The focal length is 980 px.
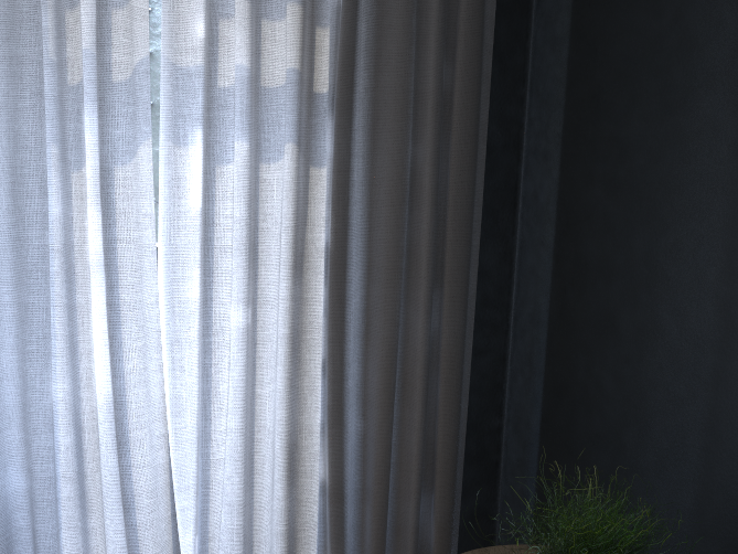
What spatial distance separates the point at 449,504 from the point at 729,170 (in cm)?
122

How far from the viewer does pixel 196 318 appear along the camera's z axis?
251 centimetres

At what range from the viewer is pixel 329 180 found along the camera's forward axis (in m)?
2.63

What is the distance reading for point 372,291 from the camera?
272 centimetres

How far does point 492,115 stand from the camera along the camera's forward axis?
302cm

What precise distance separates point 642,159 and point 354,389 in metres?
0.98

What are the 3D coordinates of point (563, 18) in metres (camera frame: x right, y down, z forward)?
(0.56, -0.75, 2.91)

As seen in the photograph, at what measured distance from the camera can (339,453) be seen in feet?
8.81

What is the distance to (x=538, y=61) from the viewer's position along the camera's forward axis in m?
3.01

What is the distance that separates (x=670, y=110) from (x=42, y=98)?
1524 millimetres

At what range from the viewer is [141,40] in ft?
7.80

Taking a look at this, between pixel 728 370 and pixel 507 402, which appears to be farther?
pixel 507 402

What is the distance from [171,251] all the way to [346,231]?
1.54 ft

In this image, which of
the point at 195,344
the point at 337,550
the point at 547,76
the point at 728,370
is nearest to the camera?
the point at 728,370

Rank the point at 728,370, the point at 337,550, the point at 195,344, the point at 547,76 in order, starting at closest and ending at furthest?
the point at 728,370 < the point at 195,344 < the point at 337,550 < the point at 547,76

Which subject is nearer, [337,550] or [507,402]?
[337,550]

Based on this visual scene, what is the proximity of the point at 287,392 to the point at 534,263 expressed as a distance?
90 cm

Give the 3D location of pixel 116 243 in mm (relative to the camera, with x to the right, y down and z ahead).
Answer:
(-607, -81, 2343)

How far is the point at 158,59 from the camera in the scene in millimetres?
2784

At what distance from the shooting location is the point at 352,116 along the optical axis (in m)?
2.59

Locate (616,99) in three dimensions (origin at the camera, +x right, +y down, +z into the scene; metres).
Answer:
(0.66, -0.47, 2.70)

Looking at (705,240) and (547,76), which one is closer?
(705,240)

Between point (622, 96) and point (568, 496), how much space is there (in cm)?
115
